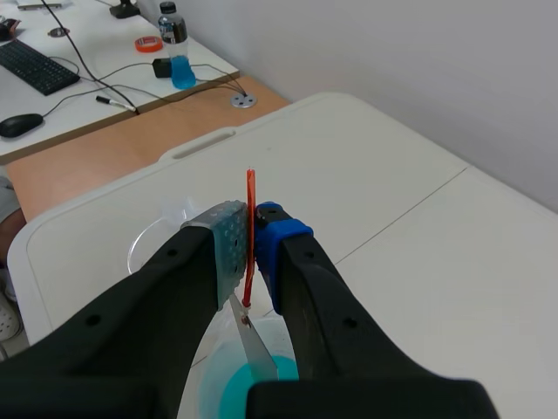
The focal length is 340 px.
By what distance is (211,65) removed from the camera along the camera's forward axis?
1094 mm

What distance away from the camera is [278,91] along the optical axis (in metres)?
1.005

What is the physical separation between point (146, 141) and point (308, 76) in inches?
17.44

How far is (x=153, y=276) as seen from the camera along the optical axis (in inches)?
3.07

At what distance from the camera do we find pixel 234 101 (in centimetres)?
98.0

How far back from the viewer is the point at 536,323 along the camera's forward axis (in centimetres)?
33.9

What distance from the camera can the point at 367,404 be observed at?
1.62 inches

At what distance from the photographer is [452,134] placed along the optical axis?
0.631m

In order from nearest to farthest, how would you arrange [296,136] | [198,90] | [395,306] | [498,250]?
[395,306] → [498,250] → [296,136] → [198,90]

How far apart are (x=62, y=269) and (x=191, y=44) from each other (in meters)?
1.054

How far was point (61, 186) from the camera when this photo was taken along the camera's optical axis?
0.755 meters

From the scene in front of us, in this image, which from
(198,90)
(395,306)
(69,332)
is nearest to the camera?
(69,332)

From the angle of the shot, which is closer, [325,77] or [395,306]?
[395,306]

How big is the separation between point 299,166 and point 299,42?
19.47 inches

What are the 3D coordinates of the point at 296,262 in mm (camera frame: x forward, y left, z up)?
(88, -3, -14)

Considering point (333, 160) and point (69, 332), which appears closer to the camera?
point (69, 332)

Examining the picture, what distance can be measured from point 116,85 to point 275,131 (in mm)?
734

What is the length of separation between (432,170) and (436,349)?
0.826 feet

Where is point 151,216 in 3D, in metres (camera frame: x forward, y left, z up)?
(0.416, 0.162, -0.011)

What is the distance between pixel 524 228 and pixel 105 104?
101.0cm

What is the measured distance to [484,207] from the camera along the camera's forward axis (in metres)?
0.437

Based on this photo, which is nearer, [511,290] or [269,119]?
[511,290]

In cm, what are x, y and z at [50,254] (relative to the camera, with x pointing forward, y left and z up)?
(37.7, 26.2, -5.3)
